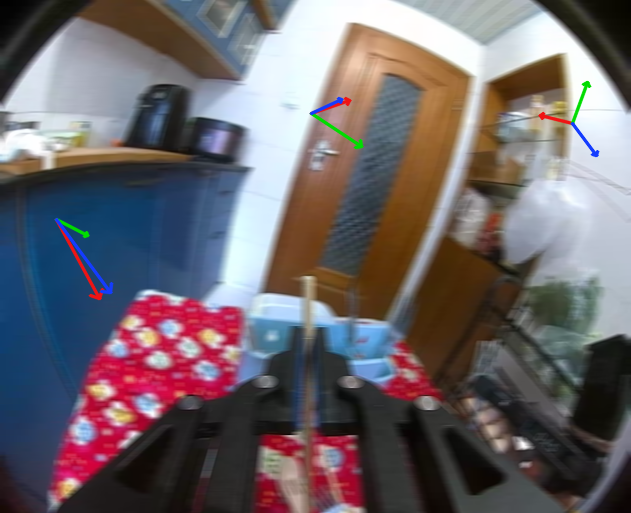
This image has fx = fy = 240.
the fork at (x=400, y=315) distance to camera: 29.0 centimetres
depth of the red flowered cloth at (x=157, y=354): 29.4 centimetres
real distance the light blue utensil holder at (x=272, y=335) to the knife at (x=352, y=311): 9.6 centimetres
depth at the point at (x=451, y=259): 110.0 centimetres
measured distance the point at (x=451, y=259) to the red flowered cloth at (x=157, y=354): 125.4 centimetres
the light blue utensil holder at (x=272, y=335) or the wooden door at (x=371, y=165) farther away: The wooden door
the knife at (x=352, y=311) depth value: 28.0 centimetres
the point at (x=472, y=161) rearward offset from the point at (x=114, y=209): 63.8 centimetres
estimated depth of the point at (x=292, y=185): 131.8 centimetres
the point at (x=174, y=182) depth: 66.1 centimetres
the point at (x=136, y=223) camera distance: 53.7 centimetres
